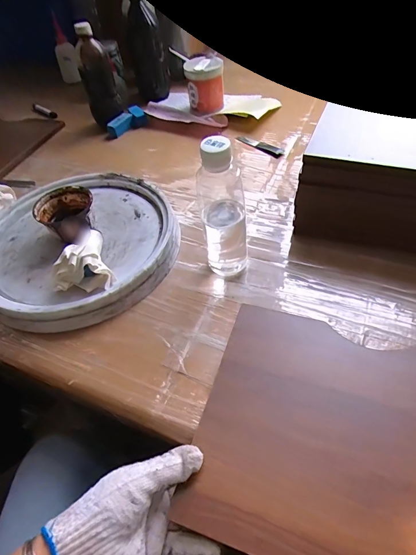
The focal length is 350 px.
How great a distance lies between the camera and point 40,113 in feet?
2.843

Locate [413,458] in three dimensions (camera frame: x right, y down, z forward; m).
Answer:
(0.191, 0.168, 0.329)

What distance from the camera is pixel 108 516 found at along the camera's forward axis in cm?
27.3

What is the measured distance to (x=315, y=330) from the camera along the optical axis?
0.409m

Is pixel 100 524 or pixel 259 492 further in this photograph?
pixel 259 492

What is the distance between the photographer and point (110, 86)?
2.463 ft

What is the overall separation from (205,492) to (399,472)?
177mm

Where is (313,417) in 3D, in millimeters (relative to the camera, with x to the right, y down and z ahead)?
(106, 140, 354)

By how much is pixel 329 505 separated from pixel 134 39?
3.074 ft

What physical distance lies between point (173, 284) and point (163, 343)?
0.092 meters

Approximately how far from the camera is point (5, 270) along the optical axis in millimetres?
502

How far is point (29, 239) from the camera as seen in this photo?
21.49 inches

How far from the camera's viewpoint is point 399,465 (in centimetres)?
32.6

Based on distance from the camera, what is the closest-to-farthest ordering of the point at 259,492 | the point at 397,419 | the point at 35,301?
the point at 259,492 < the point at 397,419 < the point at 35,301

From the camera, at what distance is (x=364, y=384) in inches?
14.66

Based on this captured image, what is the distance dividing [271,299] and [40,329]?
293mm

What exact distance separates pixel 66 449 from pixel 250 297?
0.316 m

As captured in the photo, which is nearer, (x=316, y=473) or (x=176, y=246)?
(x=316, y=473)

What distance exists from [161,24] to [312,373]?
90.2 cm

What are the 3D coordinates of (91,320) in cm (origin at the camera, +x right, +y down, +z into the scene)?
(-14.6, 5.3, 44.4)

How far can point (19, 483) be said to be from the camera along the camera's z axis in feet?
1.463

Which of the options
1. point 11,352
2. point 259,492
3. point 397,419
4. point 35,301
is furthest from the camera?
point 35,301

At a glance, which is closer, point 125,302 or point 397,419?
point 397,419
